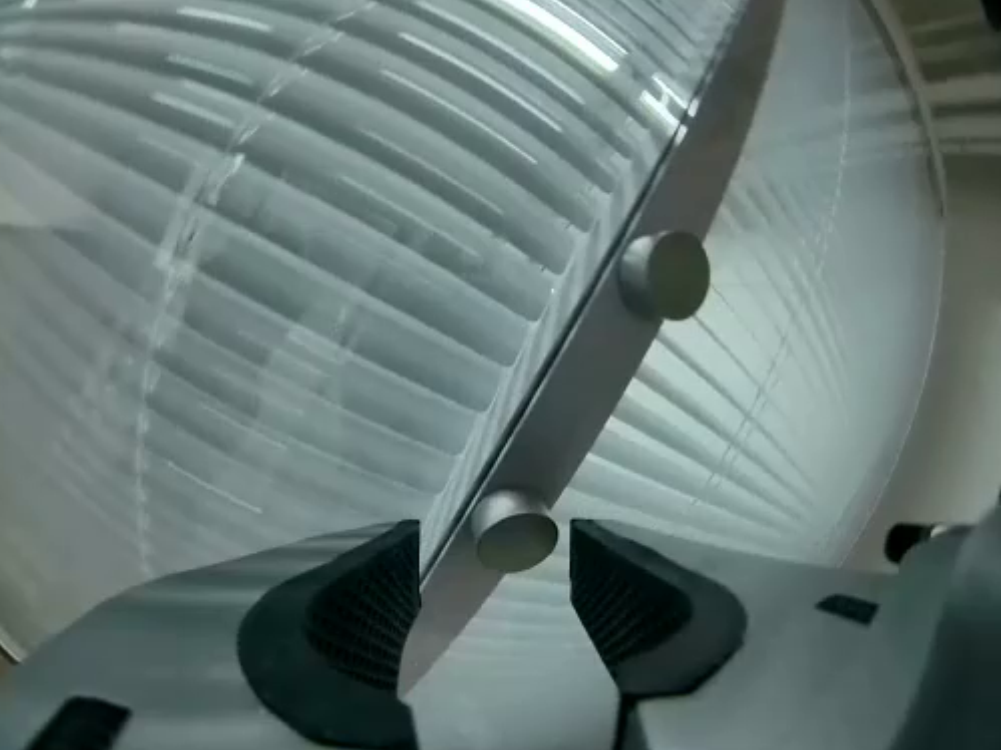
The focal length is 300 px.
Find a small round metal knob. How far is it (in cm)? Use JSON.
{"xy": [512, 532], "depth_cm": 9.4}
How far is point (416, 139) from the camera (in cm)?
9.8
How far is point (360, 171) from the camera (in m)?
0.096
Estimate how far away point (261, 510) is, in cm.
11.6
